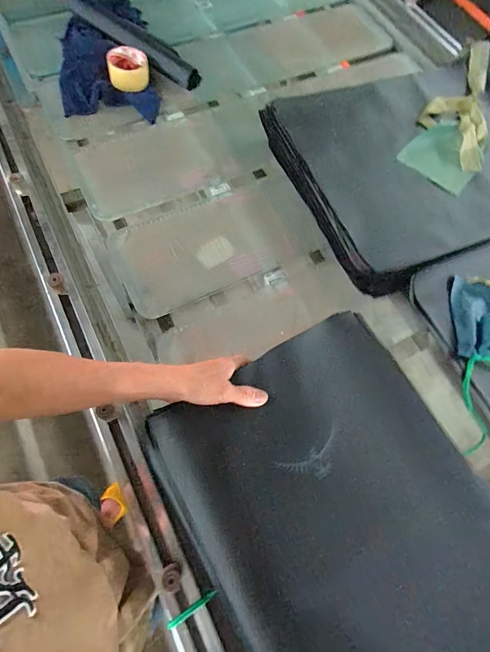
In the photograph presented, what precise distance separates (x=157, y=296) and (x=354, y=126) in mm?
482

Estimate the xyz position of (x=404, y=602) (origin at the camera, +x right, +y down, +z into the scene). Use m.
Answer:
(0.182, 0.316, 0.429)

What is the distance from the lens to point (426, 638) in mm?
411

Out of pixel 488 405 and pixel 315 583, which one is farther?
pixel 488 405

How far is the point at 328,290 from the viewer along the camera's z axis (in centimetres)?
63.9

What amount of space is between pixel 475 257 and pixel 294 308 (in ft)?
1.08

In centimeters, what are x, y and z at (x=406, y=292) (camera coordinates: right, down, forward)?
(27.6, -5.8, 64.0)

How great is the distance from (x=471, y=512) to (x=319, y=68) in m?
0.91

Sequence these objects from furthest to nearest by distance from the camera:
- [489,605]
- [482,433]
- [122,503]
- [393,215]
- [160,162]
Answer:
[122,503], [160,162], [393,215], [482,433], [489,605]

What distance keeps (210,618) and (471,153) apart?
0.86 meters

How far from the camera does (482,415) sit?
0.59 metres

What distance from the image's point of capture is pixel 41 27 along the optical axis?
0.85m

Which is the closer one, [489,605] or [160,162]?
[489,605]

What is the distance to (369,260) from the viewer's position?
625mm

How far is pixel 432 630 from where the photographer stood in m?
0.41

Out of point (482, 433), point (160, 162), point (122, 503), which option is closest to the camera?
point (482, 433)

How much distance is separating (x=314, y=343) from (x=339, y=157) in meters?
0.38

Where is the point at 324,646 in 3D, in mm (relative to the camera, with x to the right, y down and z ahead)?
(90, 369, 428)

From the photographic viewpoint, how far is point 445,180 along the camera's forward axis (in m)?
0.69

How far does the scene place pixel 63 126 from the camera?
2.428ft

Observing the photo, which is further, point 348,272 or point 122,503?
point 122,503

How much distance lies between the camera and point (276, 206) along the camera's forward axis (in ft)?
2.29

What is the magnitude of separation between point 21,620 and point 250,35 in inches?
44.48
